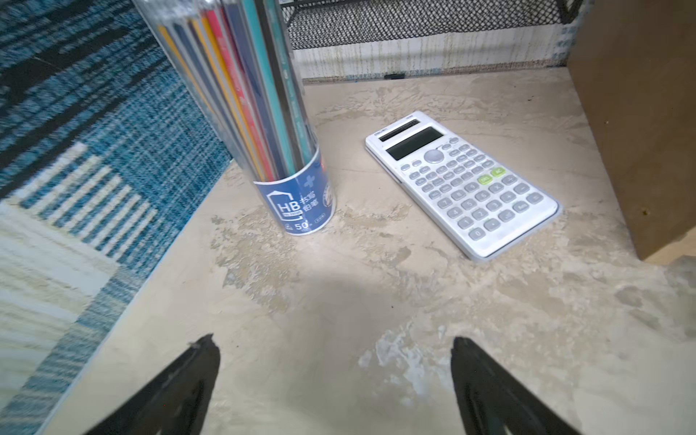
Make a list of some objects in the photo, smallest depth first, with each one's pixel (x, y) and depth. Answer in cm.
1. pencil: [216, 17]; 11.1 cm
2. pencil: [185, 29]; 11.2 cm
3. pencil: [178, 34]; 11.4 cm
4. pencil: [241, 38]; 12.0 cm
5. clear pencil container: [234, 57]; 12.4 cm
6. pencil: [277, 38]; 13.2 cm
7. pencil: [285, 41]; 13.8 cm
8. pencil: [278, 80]; 14.2 cm
9. pencil: [282, 129]; 15.9 cm
10. white calculator: [485, 207]; 19.2 cm

